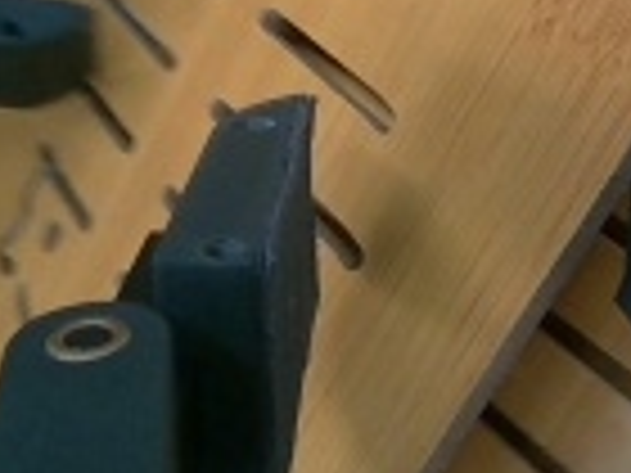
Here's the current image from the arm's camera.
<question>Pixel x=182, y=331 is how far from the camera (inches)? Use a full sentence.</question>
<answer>The camera sees pixel x=182, y=331 at a depth of 2.9 in.</answer>
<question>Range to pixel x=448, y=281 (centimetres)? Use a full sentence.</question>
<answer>The depth of pixel x=448, y=281 is 10.2 cm.</answer>
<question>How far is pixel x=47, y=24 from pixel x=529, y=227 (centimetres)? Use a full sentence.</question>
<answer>As the crow flies, pixel x=47, y=24 to pixel x=529, y=227 is 8.4 cm.</answer>
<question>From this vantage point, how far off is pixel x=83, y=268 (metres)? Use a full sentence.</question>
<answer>The range from the camera to pixel x=83, y=268 is 0.169 m.</answer>
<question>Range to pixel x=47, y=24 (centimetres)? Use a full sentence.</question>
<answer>The camera sees pixel x=47, y=24 at a depth of 14.6 cm.</answer>
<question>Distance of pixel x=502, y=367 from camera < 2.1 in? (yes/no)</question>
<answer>no</answer>
